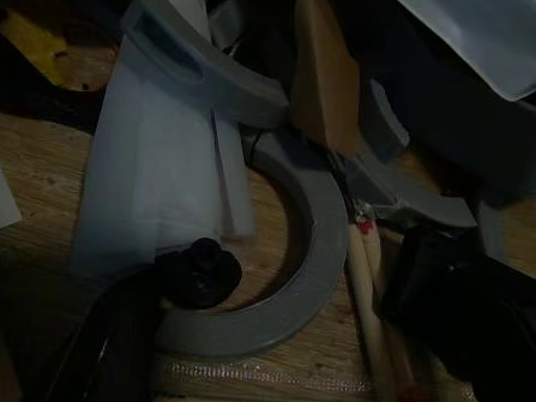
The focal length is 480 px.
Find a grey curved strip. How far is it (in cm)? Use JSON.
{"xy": [202, 75], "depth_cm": 11.2}
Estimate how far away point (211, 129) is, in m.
0.115
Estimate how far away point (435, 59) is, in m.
0.121
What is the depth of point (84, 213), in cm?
10.4
